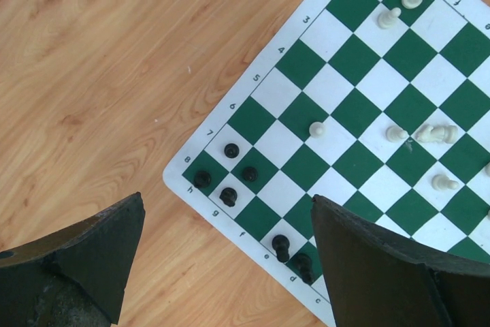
**Question:** Estimate how far from the lens the board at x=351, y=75 is. (Unit: inches) Number only.
**Answer:** 11.5

**Question:** Should the TCP slide left or right to align with the board?
**Answer:** right

